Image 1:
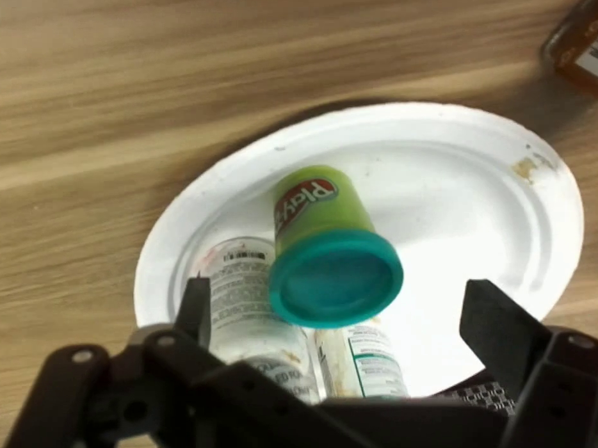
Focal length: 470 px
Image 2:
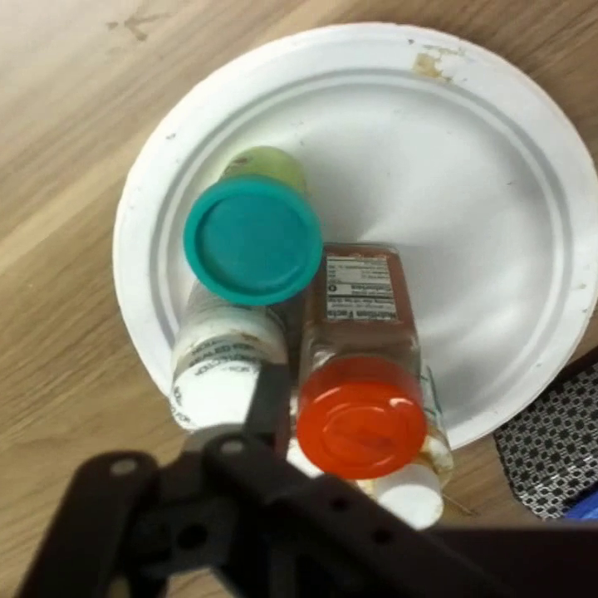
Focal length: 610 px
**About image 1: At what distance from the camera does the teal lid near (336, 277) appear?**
0.177 metres

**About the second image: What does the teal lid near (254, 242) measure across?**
0.050 metres

